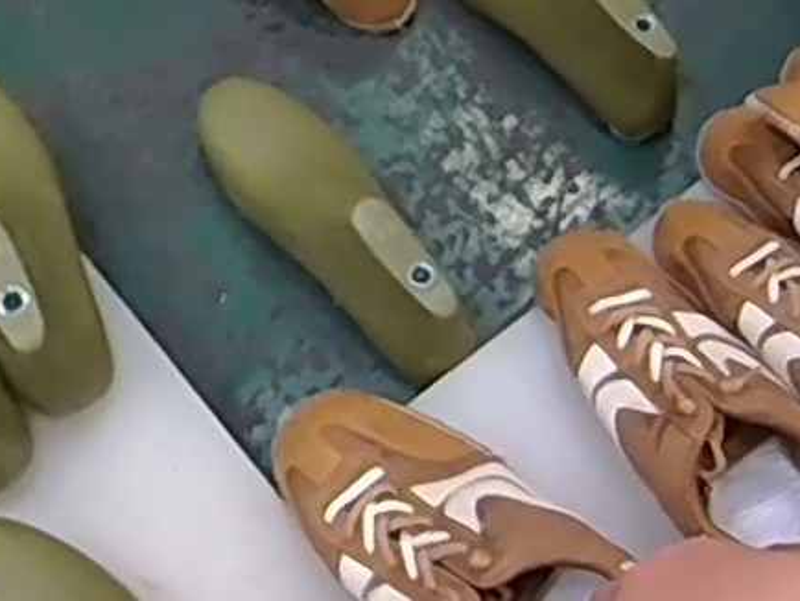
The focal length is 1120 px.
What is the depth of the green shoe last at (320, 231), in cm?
71.9
